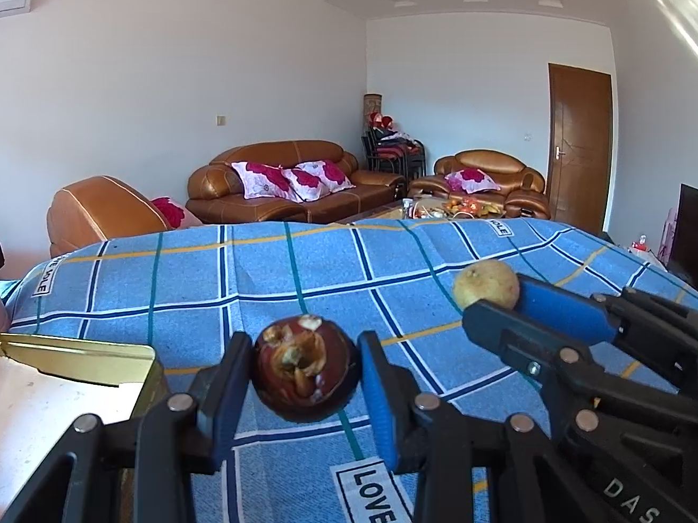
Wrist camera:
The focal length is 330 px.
Is the dark maroon fruit at column 305, row 373 more than 2 cm in width? Yes or no?
yes

